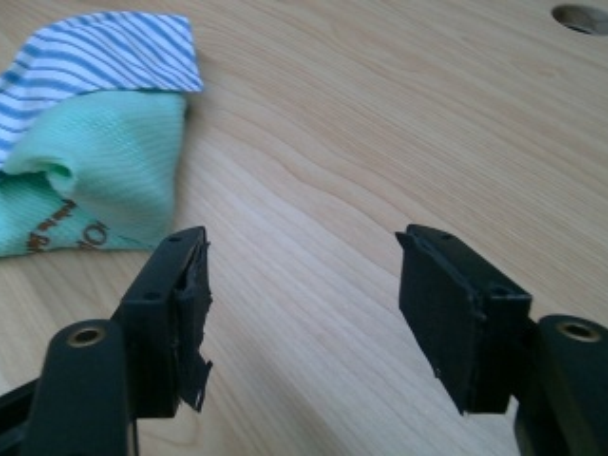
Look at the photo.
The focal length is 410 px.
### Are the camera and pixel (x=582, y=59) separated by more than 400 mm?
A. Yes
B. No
B.

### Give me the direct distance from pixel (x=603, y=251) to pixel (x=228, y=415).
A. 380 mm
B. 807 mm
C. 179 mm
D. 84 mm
C.

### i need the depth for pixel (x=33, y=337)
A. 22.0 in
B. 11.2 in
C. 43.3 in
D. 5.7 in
D.

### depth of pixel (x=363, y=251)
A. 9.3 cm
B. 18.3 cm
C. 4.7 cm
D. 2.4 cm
B.

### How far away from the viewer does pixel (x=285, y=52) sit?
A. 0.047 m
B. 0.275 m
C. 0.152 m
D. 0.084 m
B.

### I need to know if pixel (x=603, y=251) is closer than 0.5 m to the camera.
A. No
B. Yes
B.

